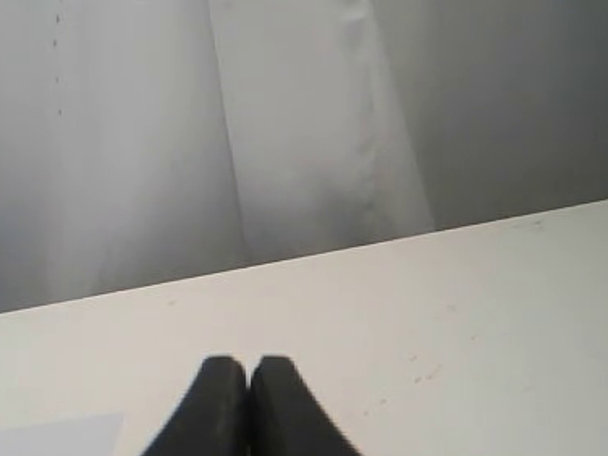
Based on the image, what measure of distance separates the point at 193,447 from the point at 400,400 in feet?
1.460

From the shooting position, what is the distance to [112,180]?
75.6 cm

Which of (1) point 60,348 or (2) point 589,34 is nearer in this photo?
(1) point 60,348

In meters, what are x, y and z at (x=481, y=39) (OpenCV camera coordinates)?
(0.159, -0.171, 0.745)

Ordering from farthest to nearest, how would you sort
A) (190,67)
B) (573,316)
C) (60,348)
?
(190,67)
(60,348)
(573,316)

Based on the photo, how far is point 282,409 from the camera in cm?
9.7

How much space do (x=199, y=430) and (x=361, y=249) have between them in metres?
0.613

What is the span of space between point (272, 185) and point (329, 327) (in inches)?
7.87

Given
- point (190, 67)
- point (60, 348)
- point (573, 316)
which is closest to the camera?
point (573, 316)

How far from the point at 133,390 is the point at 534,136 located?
45.0cm

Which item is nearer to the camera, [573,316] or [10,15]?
[573,316]

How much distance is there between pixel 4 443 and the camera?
1.786 feet

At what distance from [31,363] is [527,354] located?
37.9cm

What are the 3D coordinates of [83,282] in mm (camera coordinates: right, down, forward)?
(-226, 55, 799)

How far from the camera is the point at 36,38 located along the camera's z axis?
714 millimetres

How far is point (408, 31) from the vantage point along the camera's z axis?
0.729 metres

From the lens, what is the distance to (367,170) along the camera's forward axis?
756 mm

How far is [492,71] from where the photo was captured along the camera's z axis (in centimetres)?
75.6

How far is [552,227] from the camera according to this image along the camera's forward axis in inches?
26.63

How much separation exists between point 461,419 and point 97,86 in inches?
17.47

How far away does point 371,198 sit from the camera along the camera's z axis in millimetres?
767

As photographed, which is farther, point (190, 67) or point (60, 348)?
point (190, 67)

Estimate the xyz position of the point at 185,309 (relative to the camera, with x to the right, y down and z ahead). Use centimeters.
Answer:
(-10.0, 6.9, 66.3)
